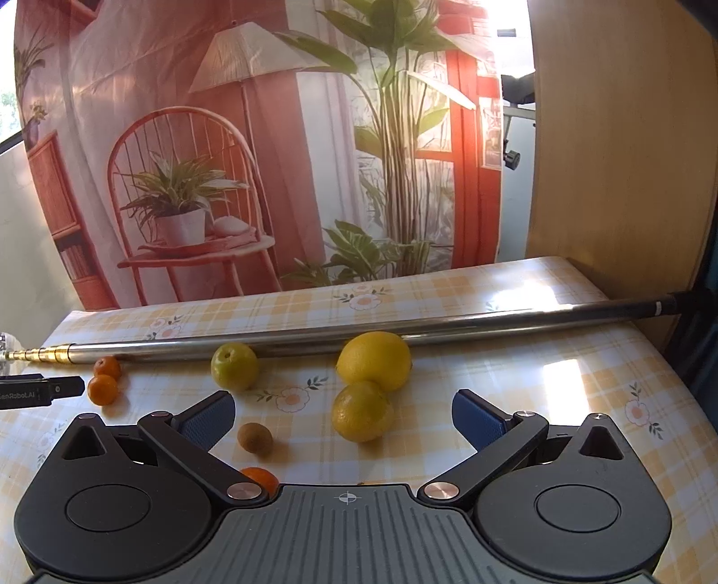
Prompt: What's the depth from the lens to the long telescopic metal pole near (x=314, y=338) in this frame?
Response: 32.9 centimeters or so.

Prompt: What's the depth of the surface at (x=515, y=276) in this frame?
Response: 41.9 centimeters or so.

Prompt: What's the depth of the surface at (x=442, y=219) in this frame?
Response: 65.1 centimeters or so.

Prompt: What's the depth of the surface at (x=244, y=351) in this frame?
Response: 30.4 centimeters or so.

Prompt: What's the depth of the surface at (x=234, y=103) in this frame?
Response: 54.0 centimeters or so.

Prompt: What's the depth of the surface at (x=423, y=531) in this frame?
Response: 4.6 centimeters or so.

